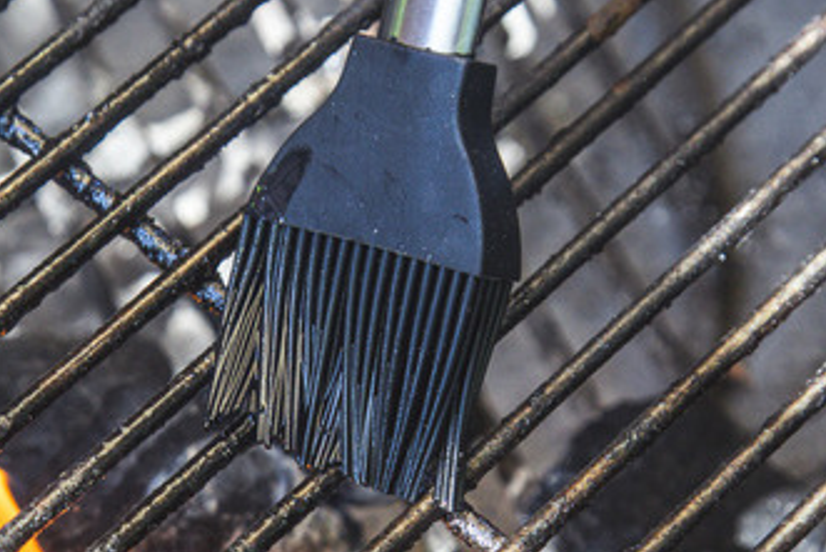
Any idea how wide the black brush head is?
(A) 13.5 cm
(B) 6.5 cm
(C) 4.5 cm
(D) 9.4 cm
(C)
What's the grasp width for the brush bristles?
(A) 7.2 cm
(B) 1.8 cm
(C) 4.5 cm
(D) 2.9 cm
(C)
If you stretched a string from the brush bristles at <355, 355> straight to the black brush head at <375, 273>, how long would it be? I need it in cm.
1.4 cm
